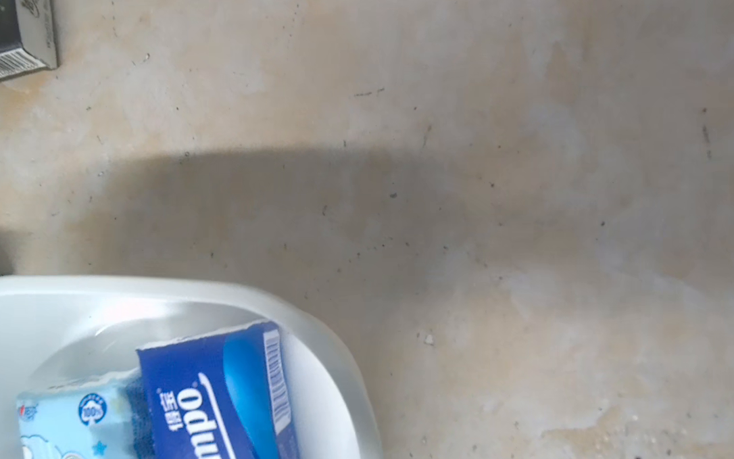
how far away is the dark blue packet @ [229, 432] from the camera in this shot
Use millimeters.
147 mm

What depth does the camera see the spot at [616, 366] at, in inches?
7.0 in

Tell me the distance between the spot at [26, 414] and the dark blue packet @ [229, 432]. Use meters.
0.084 m

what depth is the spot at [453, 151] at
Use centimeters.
19.0 cm

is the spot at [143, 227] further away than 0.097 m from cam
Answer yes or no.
yes

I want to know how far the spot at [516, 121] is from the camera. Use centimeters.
18.9 cm

